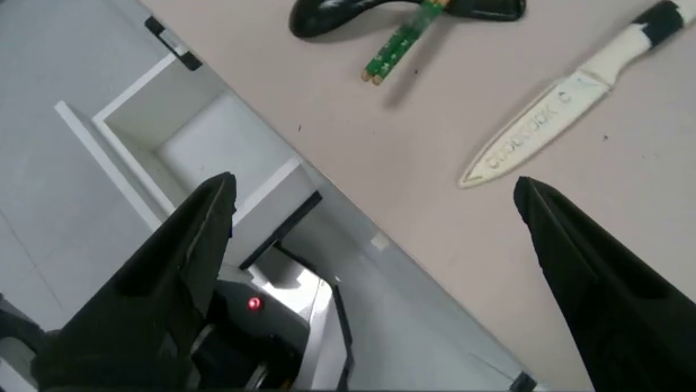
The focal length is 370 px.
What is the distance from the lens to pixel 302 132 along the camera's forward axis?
0.277 meters

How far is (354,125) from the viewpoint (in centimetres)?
27.2

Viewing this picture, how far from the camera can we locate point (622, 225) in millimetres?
227

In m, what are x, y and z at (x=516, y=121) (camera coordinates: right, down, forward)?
(0.113, -0.050, 0.243)

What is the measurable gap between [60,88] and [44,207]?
0.412 metres

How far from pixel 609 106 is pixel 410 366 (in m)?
0.738

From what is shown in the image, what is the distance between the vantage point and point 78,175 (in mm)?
1149

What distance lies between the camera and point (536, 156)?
24.5 centimetres

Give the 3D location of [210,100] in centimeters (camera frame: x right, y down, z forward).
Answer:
(-28.6, -19.8, 76.2)

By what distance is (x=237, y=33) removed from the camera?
312mm

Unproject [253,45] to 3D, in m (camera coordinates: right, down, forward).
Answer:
(-0.078, -0.125, 0.305)

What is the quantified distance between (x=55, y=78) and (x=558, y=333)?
1.600 meters

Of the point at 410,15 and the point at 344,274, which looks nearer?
the point at 410,15

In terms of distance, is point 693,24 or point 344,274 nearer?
point 693,24

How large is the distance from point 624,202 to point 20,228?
1.505 m

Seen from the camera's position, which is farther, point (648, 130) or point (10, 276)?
point (10, 276)

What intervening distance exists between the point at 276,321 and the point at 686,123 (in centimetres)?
75.7

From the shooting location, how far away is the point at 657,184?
0.754ft

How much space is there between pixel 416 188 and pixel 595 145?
122 millimetres

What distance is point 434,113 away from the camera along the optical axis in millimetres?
264

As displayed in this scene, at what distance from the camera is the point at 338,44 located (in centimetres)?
28.9
